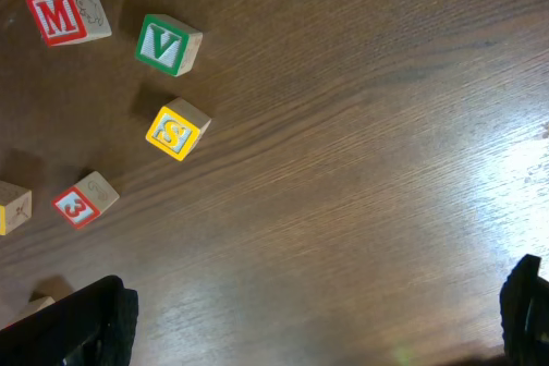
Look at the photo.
The green-faced cube seen at column 169, row 39 is the target; the vertical direction the yellow-faced cube seen at column 181, row 122 needs to travel in the image is up.
Horizontally, the gripper falls on this side of the yellow-faced cube seen at column 181, row 122 in the photo: right
To be in the horizontal centre of the wrist-camera image, the green-faced cube seen at column 169, row 39 would need to be nudged to the right.
